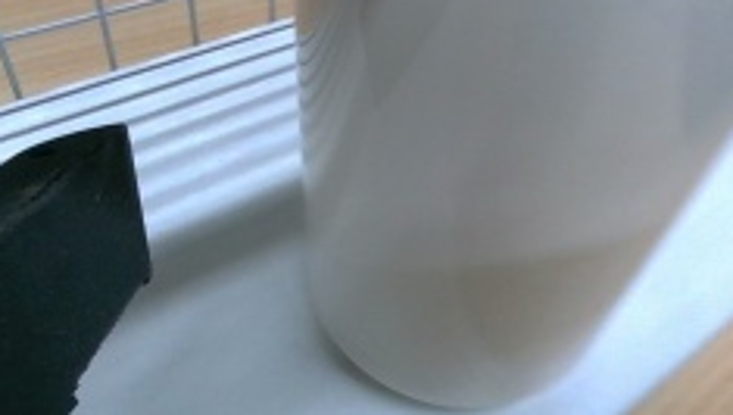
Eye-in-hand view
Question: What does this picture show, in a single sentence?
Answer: It shows a close-up of a pale, rounded object on a white surface, with a dark gripper finger beside it and a wire grid behind.

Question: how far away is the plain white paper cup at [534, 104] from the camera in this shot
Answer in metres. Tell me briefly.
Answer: Close to 0.071m.

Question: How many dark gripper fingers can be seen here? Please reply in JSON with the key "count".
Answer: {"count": 1}

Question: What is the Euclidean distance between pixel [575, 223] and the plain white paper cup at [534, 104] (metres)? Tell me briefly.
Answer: Approximately 0.022m.

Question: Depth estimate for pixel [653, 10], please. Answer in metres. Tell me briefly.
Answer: Depth: 0.060m.

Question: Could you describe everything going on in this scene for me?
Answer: A pale, smooth, rounded object that looks like a cup or container stands on a white surface, seen from very close up. A dark gripper finger reaches in from the left, and a thin wire grid runs along the back. Light wood-coloured areas show in the top left and bottom right corners.

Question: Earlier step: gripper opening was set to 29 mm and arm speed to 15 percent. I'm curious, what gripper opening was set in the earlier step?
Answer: The gripper opening was set to 29 mm.

